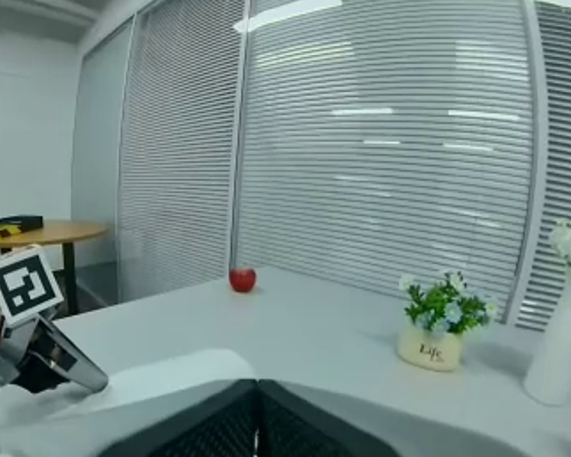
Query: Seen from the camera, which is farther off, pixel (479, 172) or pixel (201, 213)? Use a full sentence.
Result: Between pixel (479, 172) and pixel (201, 213), the more distant from the lens is pixel (201, 213).
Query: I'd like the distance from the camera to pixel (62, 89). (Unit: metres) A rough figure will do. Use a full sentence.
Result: From the viewpoint of this photo, pixel (62, 89) is 2.0 m away.
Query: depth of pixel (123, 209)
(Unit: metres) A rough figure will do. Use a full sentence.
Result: The distance between the lens and pixel (123, 209) is 1.7 m.
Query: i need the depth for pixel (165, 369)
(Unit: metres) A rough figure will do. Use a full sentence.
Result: Pixel (165, 369) appears at a camera distance of 0.4 m.
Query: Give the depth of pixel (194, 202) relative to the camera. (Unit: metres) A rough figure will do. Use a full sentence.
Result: From where the picture was taken, pixel (194, 202) is about 1.3 m away.
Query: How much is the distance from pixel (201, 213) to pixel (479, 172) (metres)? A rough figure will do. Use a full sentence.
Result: From pixel (201, 213) to pixel (479, 172) it is 1.2 m.
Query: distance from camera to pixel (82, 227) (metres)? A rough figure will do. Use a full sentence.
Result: The camera sees pixel (82, 227) at a depth of 1.6 m.
